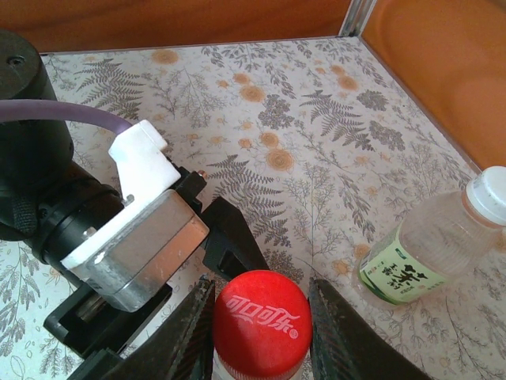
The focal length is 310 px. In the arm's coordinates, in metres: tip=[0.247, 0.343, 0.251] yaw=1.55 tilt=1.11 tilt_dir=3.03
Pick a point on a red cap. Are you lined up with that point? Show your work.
Red cap: pixel (260, 321)
Where the gripper would land if lowered straight down: (260, 296)
Offset right in the picture: about -0.002 m
Offset up in the picture: about -0.010 m
Picture right, in the arm's axes = (cos(yaw), sin(yaw)) = (cos(1.55), sin(1.55)) = (0.021, 1.000)
Picture up, in the arm's axes = (-sin(yaw), cos(yaw)) = (-1.000, 0.021)
Move = offset right * picture right + offset up * picture up = -0.002 * (0.021, 1.000) + (-0.010) * (-1.000, 0.021) = (0.010, -0.002) m
Goal = tip + move = (0.247, 0.343) + (0.010, -0.002) = (0.257, 0.341) m
Distance to move = sqrt(0.010^2 + (-0.002)^2) = 0.010 m
Lined up (within 0.02 m)? 0.010 < 0.02, so yes
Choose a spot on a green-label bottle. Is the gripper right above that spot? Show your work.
Green-label bottle: pixel (427, 253)
Where the gripper would land if lowered straight down: (260, 296)
Offset right in the picture: about 0.159 m
Offset up in the picture: about 0.075 m
Picture right, in the arm's axes = (cos(yaw), sin(yaw)) = (cos(1.55), sin(1.55)) = (0.021, 1.000)
Picture up, in the arm's axes = (-sin(yaw), cos(yaw)) = (-1.000, 0.021)
Move = offset right * picture right + offset up * picture up = 0.159 * (0.021, 1.000) + 0.075 * (-1.000, 0.021) = (-0.072, 0.161) m
Goal = tip + move = (0.247, 0.343) + (-0.072, 0.161) = (0.175, 0.504) m
Distance to move = sqrt((-0.072)^2 + 0.161^2) = 0.176 m
Lined up (within 0.02 m)? 0.176 >= 0.02, so no
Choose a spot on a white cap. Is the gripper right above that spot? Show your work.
White cap: pixel (490, 194)
Where the gripper would land if lowered straight down: (260, 296)
Offset right in the picture: about 0.162 m
Offset up in the picture: about 0.085 m
Picture right, in the arm's axes = (cos(yaw), sin(yaw)) = (cos(1.55), sin(1.55)) = (0.021, 1.000)
Picture up, in the arm's axes = (-sin(yaw), cos(yaw)) = (-1.000, 0.021)
Move = offset right * picture right + offset up * picture up = 0.162 * (0.021, 1.000) + 0.085 * (-1.000, 0.021) = (-0.082, 0.164) m
Goal = tip + move = (0.247, 0.343) + (-0.082, 0.164) = (0.165, 0.507) m
Distance to move = sqrt((-0.082)^2 + 0.164^2) = 0.183 m
Lined up (within 0.02 m)? 0.183 >= 0.02, so no
